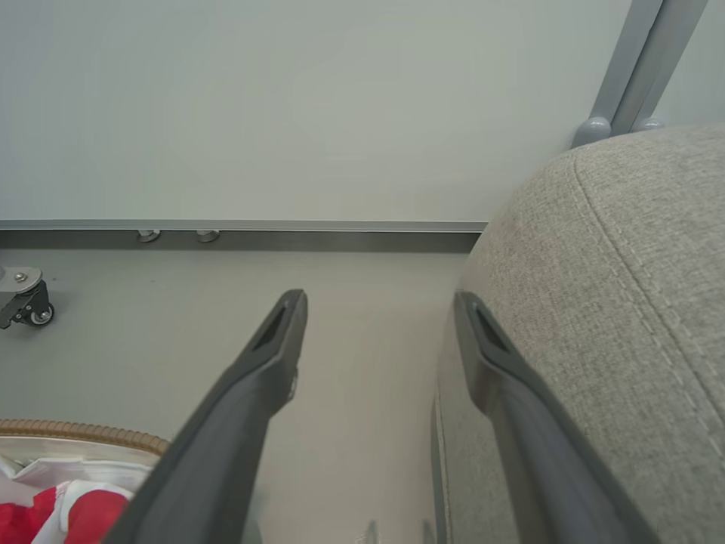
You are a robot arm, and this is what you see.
Question: Range to the spot at pixel <630, 29>? Measure in cm. Number only.
Answer: 36

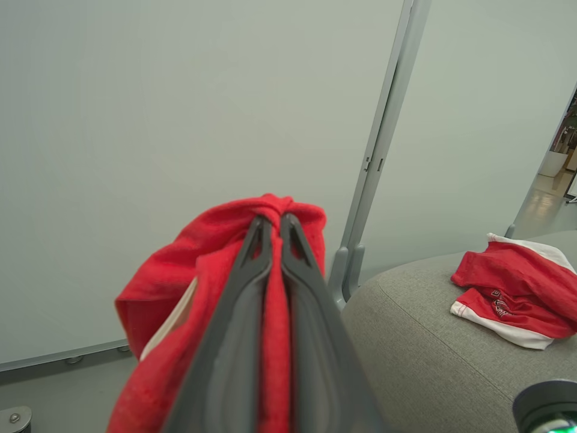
Question: Range to the grey metal post at <381, 139>? Measure in cm. Number only.
Answer: 76

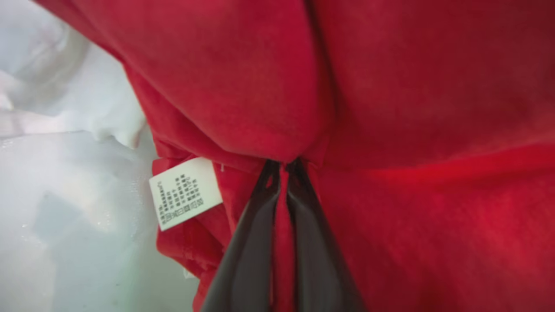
Question: Range to the white liner sheet at <65, 195>? Measure in cm. Number only.
Answer: 11

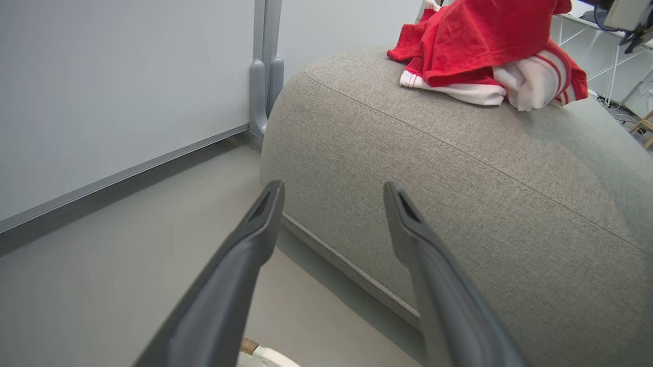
Question: Range to the seat at <459, 193>? Measure in cm. Number only.
Answer: 24

